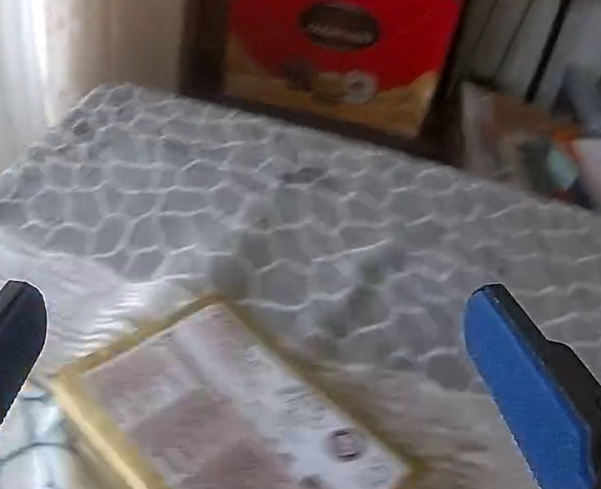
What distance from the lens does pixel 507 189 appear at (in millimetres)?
420

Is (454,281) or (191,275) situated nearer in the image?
(191,275)

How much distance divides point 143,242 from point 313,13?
19.32 inches

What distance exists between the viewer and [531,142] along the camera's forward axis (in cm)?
78.5

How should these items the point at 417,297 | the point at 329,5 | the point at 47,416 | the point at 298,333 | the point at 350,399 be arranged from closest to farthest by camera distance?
the point at 47,416 < the point at 350,399 < the point at 298,333 < the point at 417,297 < the point at 329,5

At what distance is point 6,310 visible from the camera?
8.5cm

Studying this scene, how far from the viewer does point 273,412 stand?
204mm

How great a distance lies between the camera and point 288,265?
0.320 meters

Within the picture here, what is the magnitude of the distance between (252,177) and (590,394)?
0.319 meters

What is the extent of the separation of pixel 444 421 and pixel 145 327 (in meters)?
0.161

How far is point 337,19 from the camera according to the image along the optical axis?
0.669m

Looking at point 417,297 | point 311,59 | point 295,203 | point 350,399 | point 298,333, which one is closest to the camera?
point 350,399

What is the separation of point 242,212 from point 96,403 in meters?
0.189

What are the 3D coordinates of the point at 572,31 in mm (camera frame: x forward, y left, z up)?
(1029, -665, 470)

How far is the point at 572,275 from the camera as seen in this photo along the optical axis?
1.177 ft

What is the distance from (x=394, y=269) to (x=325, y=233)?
0.052 m

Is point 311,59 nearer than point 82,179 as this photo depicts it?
No

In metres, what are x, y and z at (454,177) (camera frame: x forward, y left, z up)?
(0.418, -0.131, 0.052)

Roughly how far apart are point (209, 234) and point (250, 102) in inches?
19.58

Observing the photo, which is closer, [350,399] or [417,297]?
[350,399]

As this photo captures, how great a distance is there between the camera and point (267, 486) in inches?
7.03

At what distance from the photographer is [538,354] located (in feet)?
0.277

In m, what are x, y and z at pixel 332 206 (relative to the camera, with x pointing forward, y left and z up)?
(0.365, -0.023, 0.027)
